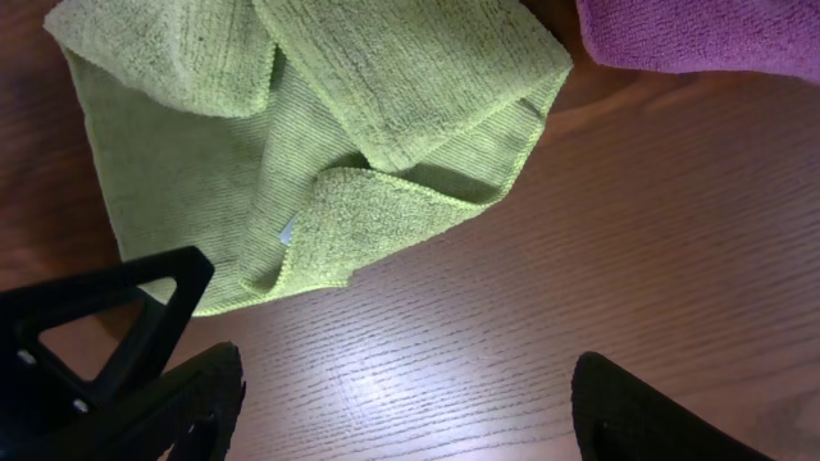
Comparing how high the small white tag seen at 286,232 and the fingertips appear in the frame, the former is higher.
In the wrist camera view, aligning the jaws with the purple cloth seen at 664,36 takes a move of 3.7 inches right and 2.9 inches up.
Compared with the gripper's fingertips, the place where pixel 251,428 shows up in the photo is lower.
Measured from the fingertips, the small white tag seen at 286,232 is 5.4 inches away.
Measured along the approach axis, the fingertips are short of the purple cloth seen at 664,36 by 3.8 inches.
